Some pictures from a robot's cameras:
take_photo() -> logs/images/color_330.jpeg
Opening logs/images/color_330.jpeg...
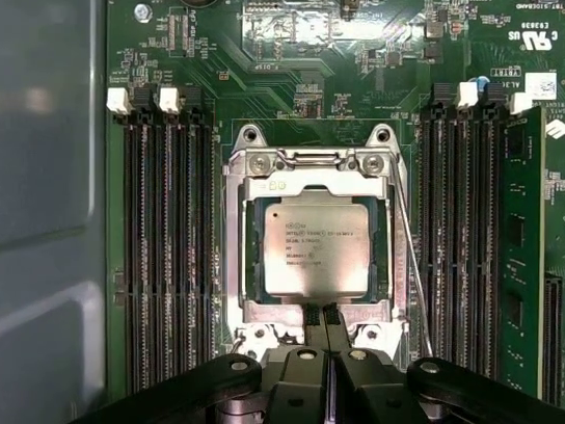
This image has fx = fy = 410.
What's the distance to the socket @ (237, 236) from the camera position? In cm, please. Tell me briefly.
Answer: Depth: 17.6 cm.
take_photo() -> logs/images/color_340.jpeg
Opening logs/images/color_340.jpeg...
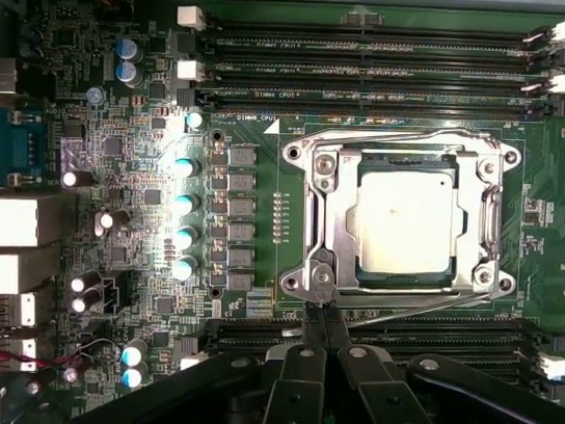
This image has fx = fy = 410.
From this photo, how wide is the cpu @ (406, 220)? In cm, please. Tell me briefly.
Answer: Just about 4.0 cm.
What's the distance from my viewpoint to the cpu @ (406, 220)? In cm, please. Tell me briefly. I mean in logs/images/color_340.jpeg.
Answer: It's roughly 17.2 cm from the lens.
